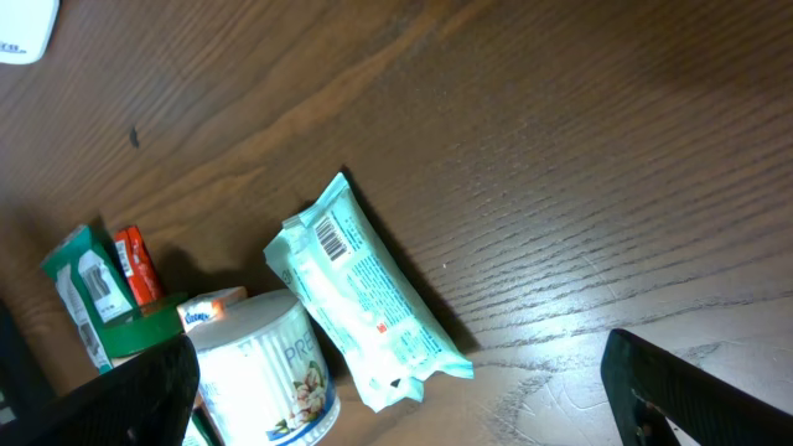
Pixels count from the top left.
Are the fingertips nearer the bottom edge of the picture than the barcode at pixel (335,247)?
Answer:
yes
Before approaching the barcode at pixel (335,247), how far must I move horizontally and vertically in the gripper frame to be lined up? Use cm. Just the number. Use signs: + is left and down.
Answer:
[3.4, 3.8]
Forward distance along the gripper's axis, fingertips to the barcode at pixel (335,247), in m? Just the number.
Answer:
0.132
